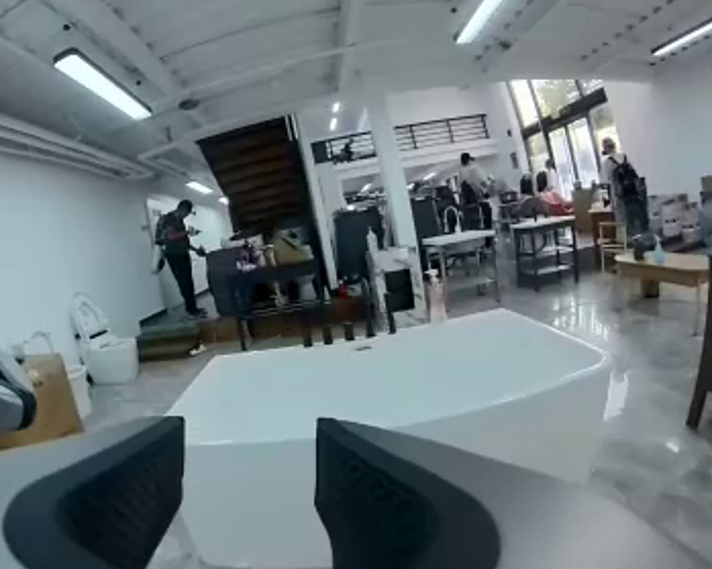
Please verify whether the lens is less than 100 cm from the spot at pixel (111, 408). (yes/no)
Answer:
No.
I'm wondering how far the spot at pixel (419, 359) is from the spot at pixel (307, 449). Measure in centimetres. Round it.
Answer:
60 cm.
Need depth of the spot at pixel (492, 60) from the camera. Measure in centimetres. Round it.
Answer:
338 cm.
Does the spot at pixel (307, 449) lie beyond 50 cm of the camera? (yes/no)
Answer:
Yes.
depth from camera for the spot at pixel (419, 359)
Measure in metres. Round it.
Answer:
1.23 m.
